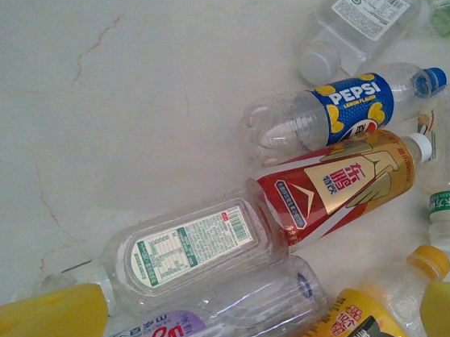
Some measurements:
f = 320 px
Which way, up or down in the image, would the Pepsi bottle at (347, 109) have to slide to end up at the Ganten bottle at (202, 334)?

Down.

Taking the Ganten bottle at (202, 334) as the fixed target, in which direction, right or left, must the red-and-gold bottle at (339, 189) travel within the frame?

Left.

In the photo, is the white label at (185, 250) right or left of the Pepsi bottle at (347, 109)?

Left.

Will the fingertips stop short of the Ganten bottle at (202, 334) if the gripper is pushed forward 4.6 cm? Answer yes or no.

Yes.

On the screen, which way vertically is the Pepsi bottle at (347, 109) from the white label at (185, 250)? Up or down?

Up.

In the image, is the red-and-gold bottle at (339, 189) up or down from the Pepsi bottle at (347, 109)?

Down.

After a forward step of 5 cm, would the gripper's fingertips sit beyond the white label at (185, 250)? Answer yes or no.

No.

